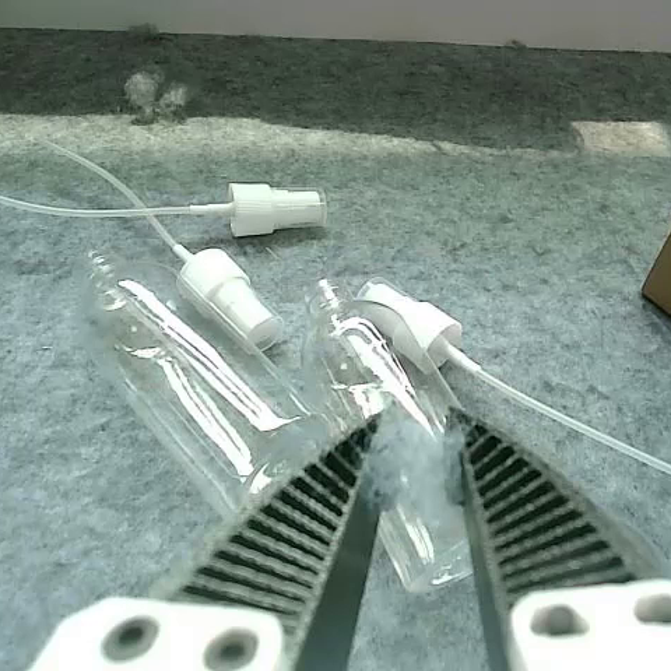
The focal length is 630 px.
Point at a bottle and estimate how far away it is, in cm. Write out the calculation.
Location: (213, 399)
Edge pixels: (135, 411), (227, 336)
Span in pixels = √((227 − 135)² + (411 − 336)²) = 119 px
Real span ≈ 4.2 cm
Depth = focal length × real span / span in pixels = 630 × 4.2 / 119 = 22.2 cm
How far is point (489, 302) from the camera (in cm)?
27.5
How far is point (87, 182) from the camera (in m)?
0.290
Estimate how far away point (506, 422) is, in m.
0.235
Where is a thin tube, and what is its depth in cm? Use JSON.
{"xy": [91, 167], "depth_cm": 27.3}
